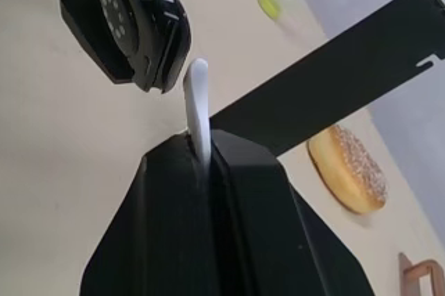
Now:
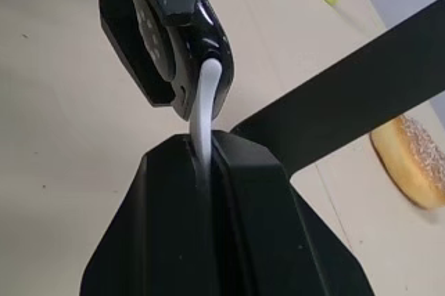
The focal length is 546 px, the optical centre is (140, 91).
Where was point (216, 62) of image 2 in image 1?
moved
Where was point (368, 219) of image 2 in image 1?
hidden
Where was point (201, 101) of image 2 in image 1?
moved
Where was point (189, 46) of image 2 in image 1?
moved
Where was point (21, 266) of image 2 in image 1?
out of view
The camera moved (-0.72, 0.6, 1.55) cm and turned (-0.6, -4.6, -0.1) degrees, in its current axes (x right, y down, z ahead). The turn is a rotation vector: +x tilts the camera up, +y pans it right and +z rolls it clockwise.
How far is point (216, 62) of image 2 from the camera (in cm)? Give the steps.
Same point in image 1: it moved, so can't triangulate
Depth by eye: about 9.5 cm
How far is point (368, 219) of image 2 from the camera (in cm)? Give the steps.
Same point in image 1: hidden, so can't triangulate
Depth by eye: about 38.3 cm
